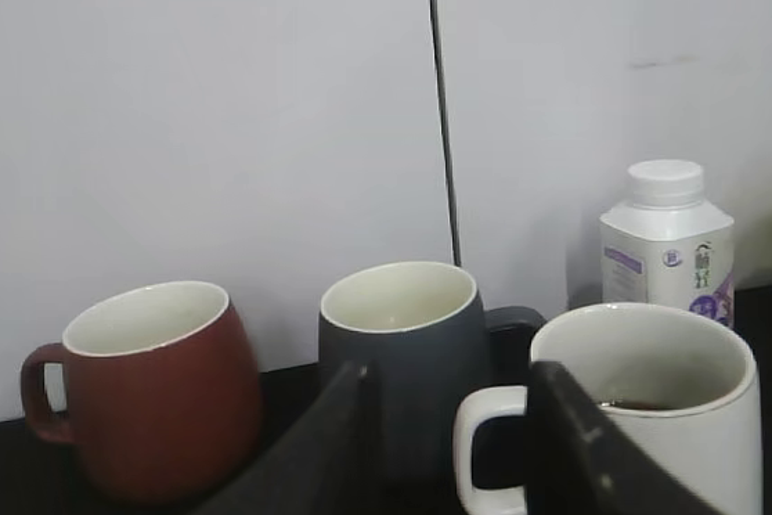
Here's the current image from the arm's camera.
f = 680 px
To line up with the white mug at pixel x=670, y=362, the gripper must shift right.
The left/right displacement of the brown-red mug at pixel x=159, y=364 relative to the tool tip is 5.1 in to the left.
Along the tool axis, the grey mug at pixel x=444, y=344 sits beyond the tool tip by 6.6 in.
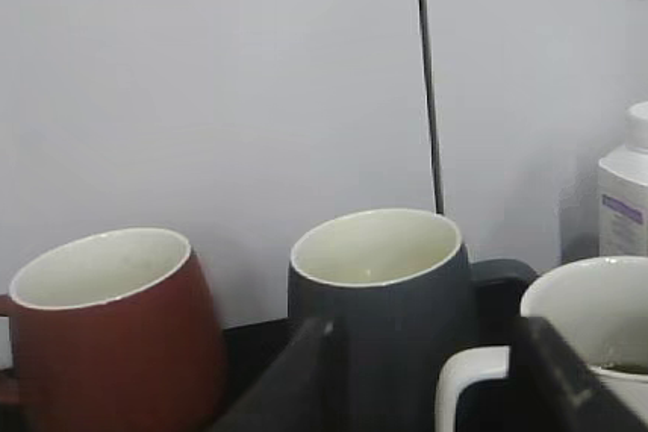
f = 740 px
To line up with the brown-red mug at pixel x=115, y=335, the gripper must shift left.
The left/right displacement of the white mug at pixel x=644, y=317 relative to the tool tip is 3.1 in to the right.
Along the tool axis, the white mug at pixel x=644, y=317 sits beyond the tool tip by 5.0 in.
